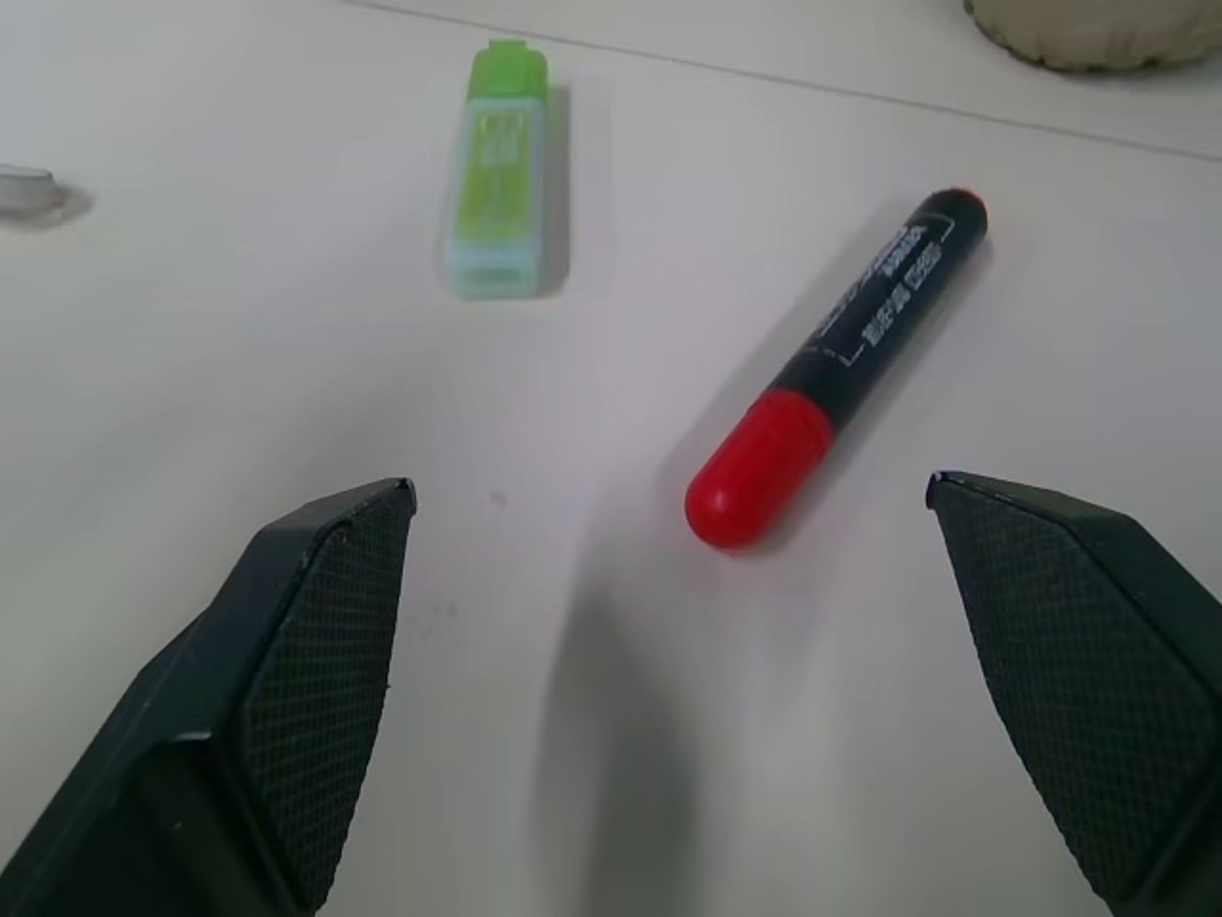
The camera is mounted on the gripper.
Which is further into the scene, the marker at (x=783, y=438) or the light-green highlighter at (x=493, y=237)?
light-green highlighter
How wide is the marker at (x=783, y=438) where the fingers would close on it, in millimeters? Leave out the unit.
17
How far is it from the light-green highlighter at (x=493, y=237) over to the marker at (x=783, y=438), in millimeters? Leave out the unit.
92
